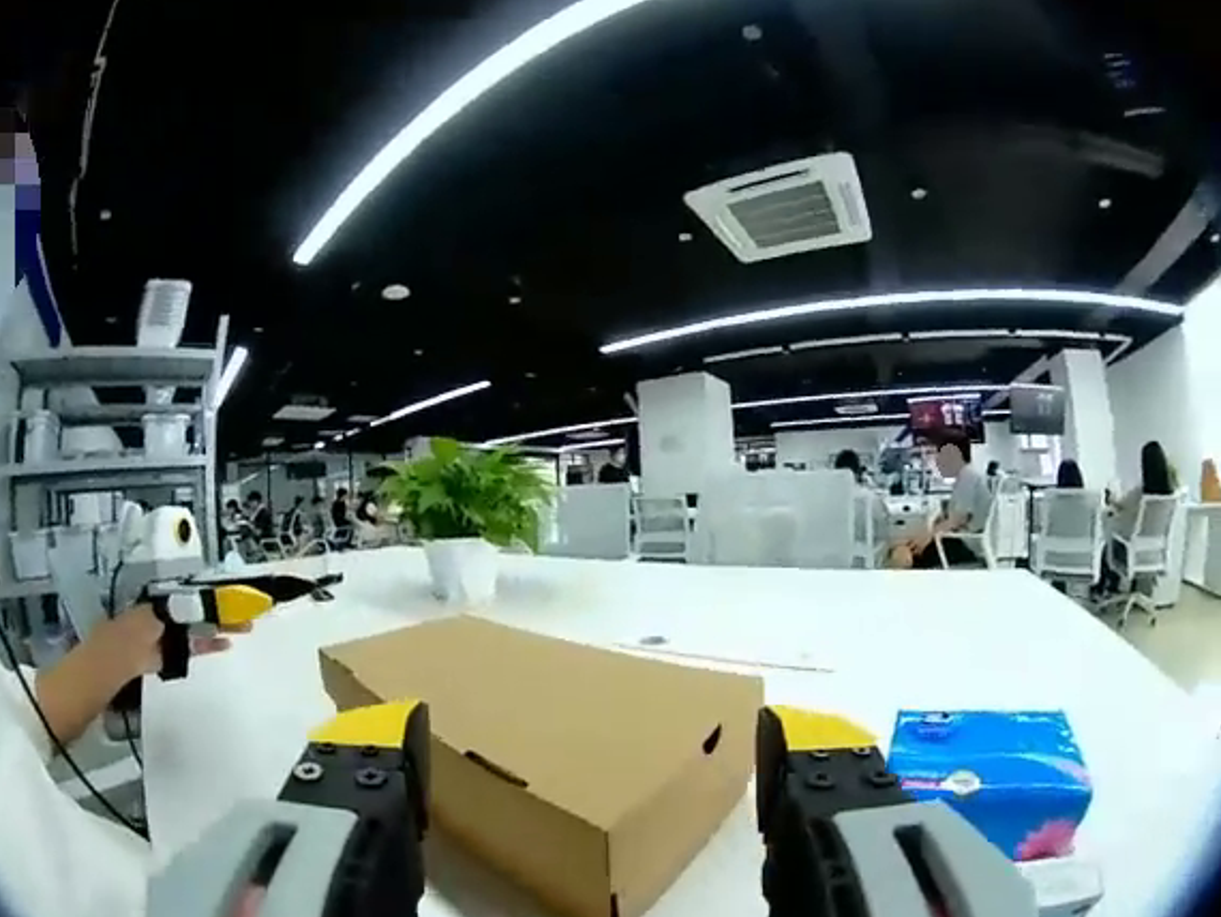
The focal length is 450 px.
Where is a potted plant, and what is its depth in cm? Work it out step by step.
Location: (468, 500)
Endpoints: (424, 545), (533, 468)
Span in the image = sqrt((533 - 424)^2 + (545 - 468)^2) = 133 px
Actual span: about 26.8 cm
Distance from the camera = focal length * actual span / span in the image = 450 * 26.8 / 133 = 90.7 cm
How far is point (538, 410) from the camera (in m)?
5.718
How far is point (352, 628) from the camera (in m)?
0.676
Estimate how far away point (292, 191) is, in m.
1.687
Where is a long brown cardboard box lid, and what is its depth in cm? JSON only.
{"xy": [588, 725], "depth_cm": 20.9}
